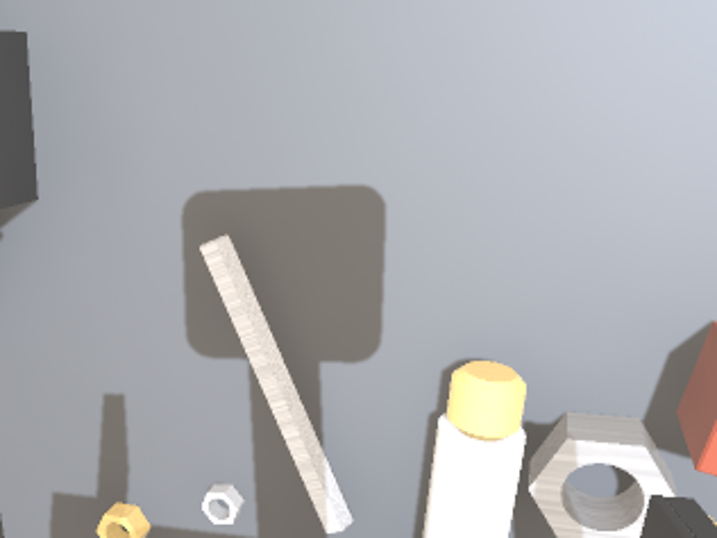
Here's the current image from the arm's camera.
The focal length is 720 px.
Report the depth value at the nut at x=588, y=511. 0.164 meters
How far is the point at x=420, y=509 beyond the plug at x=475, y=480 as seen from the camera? 0.027 meters
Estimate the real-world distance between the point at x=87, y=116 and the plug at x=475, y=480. 0.128 meters
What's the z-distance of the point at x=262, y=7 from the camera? 0.161 meters
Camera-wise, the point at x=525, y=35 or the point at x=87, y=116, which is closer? the point at x=525, y=35
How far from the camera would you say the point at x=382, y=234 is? 0.168 meters
